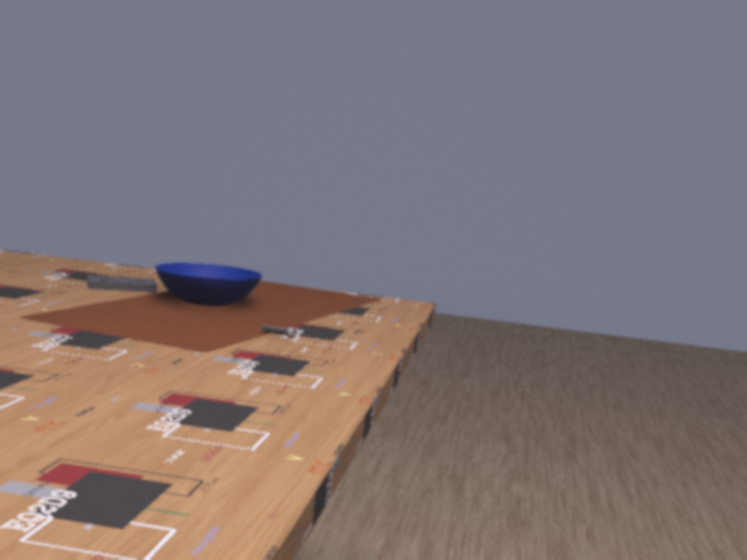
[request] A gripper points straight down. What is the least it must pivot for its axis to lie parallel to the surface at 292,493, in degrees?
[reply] 90°
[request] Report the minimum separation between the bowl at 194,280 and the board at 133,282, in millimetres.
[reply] 25 mm
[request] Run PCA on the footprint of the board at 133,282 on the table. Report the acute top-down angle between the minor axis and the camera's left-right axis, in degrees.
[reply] 71°
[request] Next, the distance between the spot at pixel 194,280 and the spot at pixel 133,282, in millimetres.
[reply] 144 mm
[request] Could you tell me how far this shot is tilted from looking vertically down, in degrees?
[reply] 83°
